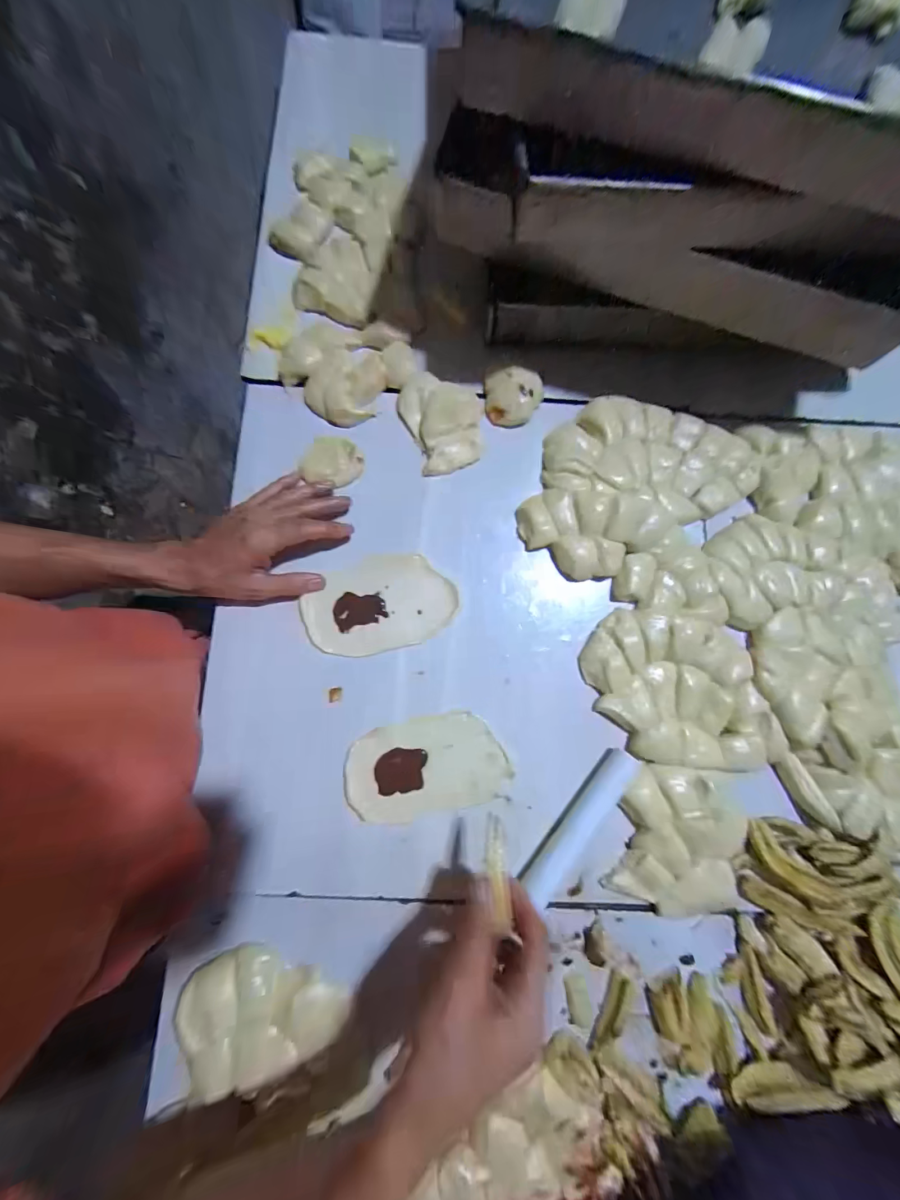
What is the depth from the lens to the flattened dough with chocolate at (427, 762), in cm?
36.0
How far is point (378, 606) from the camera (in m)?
0.381
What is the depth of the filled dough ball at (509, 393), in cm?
41.2
